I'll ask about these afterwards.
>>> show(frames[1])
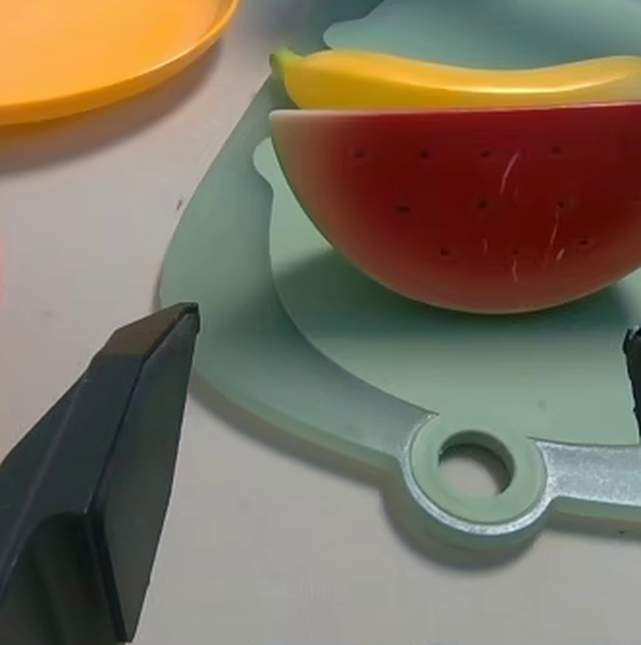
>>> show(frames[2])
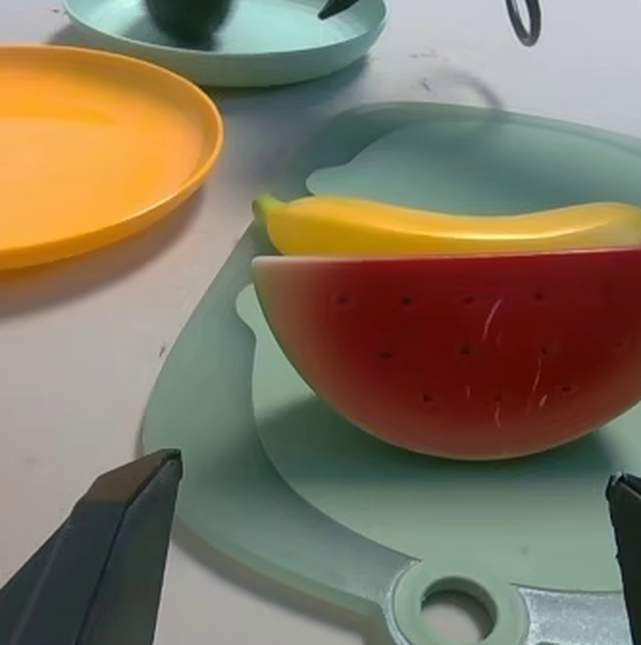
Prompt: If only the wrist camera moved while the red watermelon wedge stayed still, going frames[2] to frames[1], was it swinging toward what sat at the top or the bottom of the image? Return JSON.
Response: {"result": "the bottom"}

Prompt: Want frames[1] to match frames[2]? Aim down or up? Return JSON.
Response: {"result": "up"}

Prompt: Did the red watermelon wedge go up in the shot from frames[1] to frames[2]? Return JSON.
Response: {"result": "no"}

